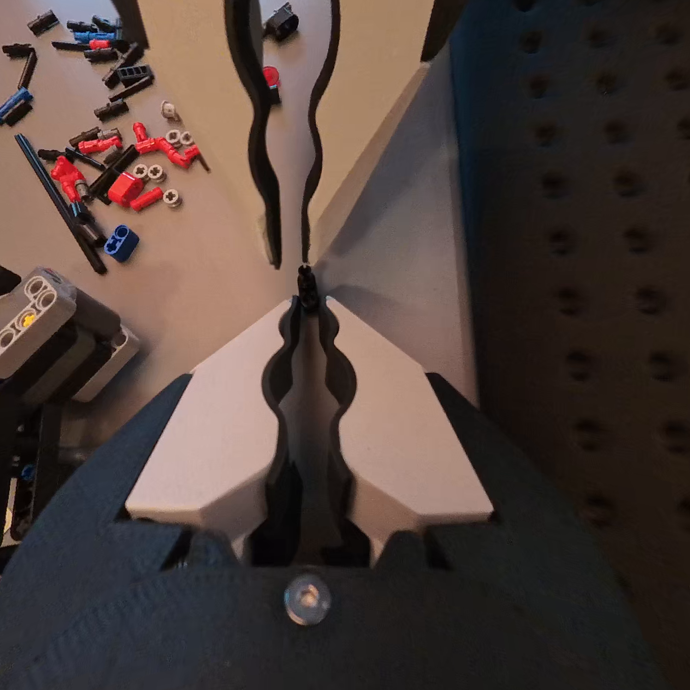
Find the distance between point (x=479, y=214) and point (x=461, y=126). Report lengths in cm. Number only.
4.4

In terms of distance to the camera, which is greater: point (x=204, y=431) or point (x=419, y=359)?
point (x=419, y=359)

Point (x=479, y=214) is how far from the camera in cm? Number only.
14.8

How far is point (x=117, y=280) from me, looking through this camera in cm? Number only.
15.8

